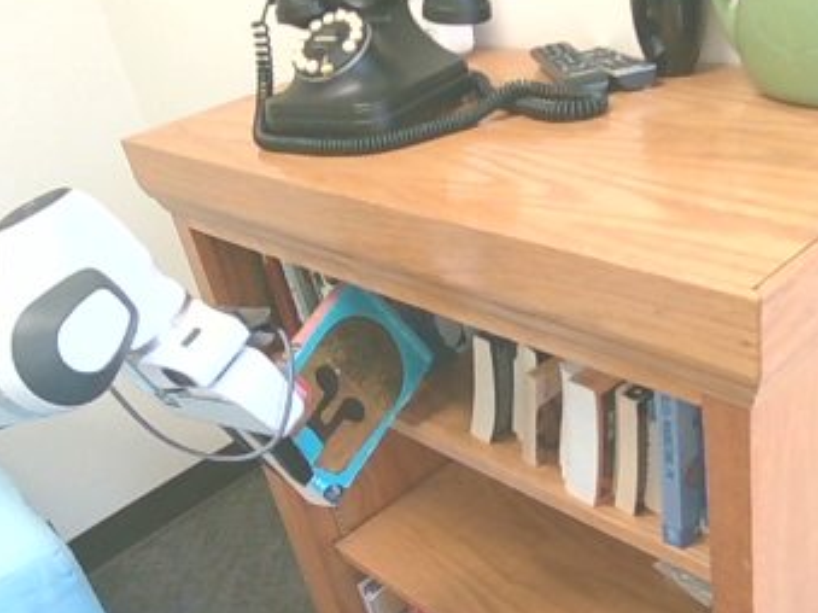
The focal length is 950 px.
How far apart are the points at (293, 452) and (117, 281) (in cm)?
24.6
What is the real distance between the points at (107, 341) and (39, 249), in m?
0.082
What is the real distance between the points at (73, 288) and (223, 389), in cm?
13.7
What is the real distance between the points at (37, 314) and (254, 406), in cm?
17.8
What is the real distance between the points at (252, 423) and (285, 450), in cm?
8.1
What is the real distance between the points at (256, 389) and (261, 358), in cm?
2.7
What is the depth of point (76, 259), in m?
0.716
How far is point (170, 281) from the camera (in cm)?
79.3
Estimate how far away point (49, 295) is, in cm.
68.7
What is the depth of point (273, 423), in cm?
79.7
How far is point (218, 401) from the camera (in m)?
0.828
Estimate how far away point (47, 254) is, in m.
0.704
